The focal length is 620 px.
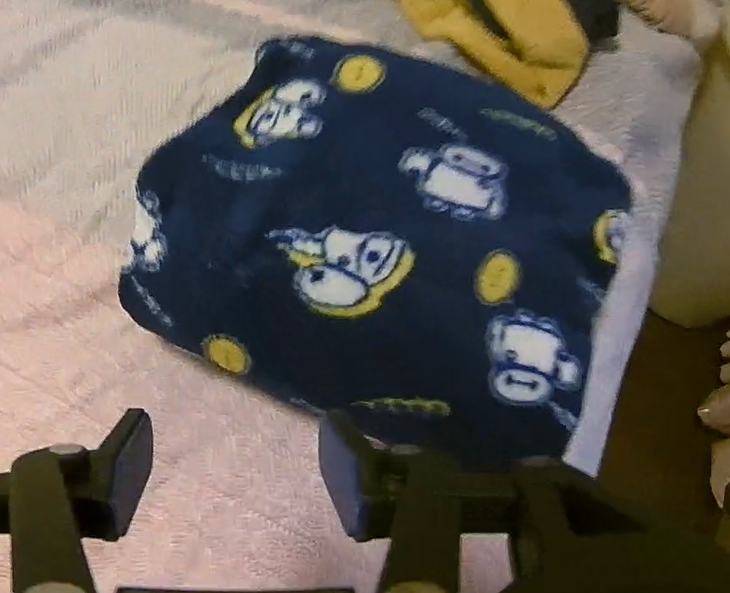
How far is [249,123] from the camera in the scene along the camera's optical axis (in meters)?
0.35

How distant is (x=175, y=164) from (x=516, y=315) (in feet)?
0.68

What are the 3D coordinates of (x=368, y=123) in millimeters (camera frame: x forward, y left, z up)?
(343, -4, 98)

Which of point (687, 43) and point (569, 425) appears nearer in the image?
point (569, 425)

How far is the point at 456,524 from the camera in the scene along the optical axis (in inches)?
3.24

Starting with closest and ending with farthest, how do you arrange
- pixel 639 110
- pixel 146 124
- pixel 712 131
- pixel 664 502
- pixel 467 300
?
pixel 467 300
pixel 146 124
pixel 639 110
pixel 712 131
pixel 664 502

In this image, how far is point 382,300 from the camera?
317 millimetres

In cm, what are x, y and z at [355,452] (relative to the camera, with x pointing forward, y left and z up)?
(10.7, 0.1, -2.8)

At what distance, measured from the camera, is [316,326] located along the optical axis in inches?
12.46

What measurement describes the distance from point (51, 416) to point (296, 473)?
0.15m

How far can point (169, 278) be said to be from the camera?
32.5cm

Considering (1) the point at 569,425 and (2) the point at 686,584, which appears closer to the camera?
(2) the point at 686,584

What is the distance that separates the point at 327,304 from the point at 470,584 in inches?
6.83

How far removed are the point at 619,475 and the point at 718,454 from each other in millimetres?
256

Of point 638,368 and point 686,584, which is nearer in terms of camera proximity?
point 686,584

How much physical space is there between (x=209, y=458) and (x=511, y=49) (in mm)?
404

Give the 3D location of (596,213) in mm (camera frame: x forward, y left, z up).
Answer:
(377, -152, 52)

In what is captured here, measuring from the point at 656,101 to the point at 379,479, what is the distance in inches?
22.83

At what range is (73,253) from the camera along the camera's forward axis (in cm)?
37.7

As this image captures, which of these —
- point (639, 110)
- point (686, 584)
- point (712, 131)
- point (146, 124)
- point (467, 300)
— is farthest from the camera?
point (712, 131)

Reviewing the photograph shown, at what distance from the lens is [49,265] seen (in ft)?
1.22

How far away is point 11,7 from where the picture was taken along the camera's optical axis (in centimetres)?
45.2

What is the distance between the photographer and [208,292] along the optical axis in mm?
322
